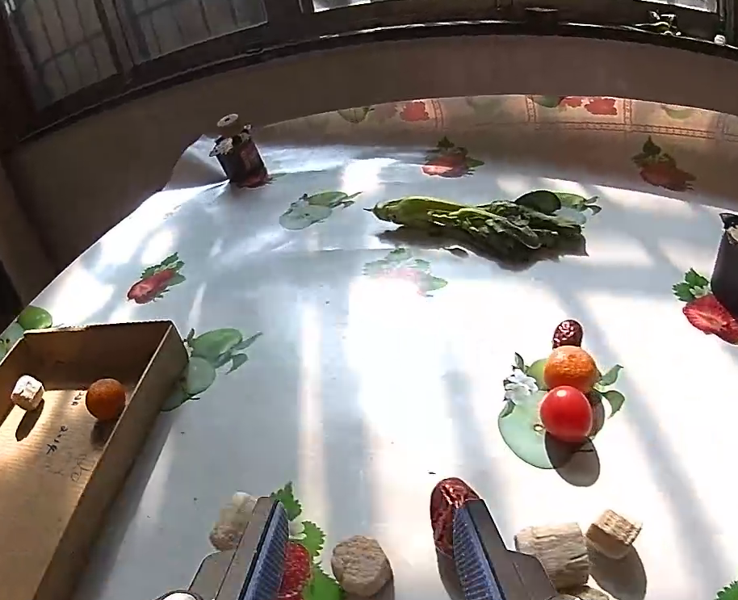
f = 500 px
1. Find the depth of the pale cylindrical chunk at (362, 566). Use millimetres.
Close to 203 millimetres.
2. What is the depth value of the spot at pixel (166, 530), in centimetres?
That's 25.1 centimetres.
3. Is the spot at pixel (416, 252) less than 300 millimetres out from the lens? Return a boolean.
False
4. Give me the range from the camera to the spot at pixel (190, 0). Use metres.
Approximately 1.376 metres.
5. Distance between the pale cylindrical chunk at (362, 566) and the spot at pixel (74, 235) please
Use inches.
roughly 81.6 inches
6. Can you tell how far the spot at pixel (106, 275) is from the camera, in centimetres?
I'd estimate 53.6 centimetres.
